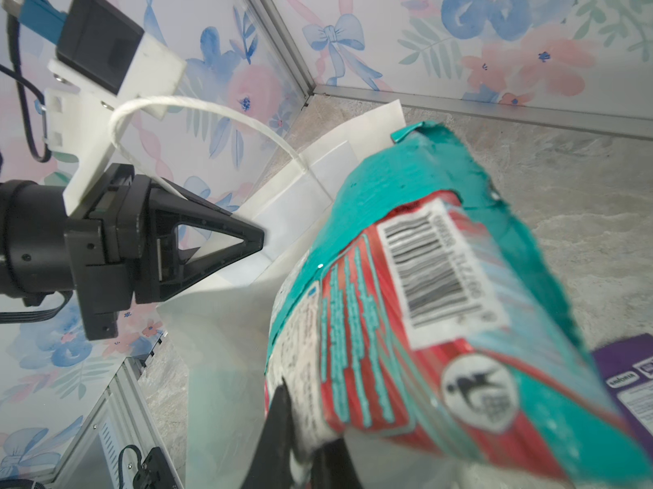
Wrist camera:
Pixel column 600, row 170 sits 0.346 m from the camera.
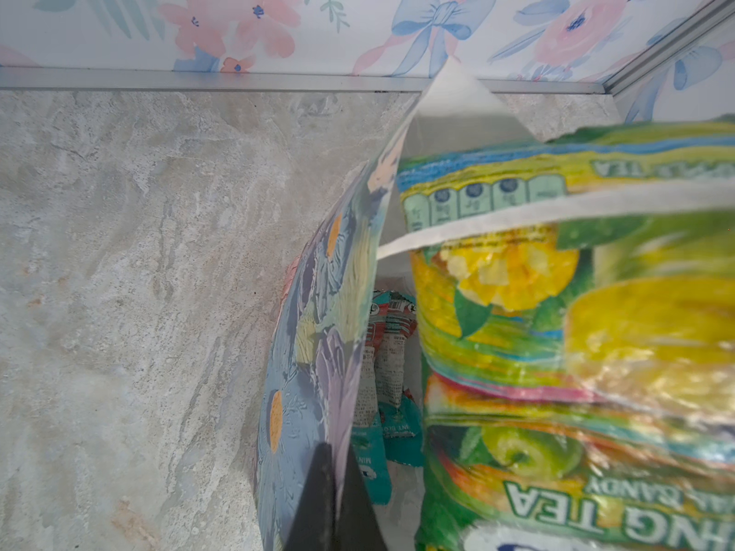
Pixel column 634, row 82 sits 0.694 m from the camera.
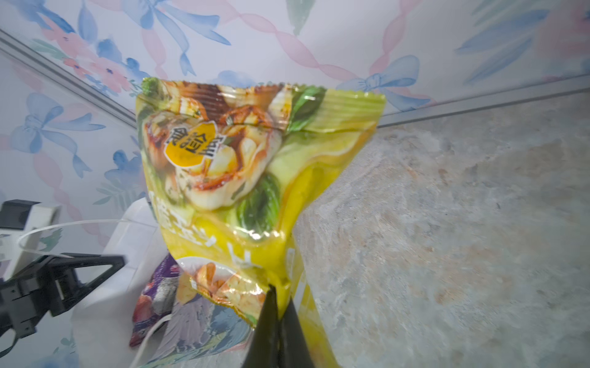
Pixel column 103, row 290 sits 0.314 m from the camera.
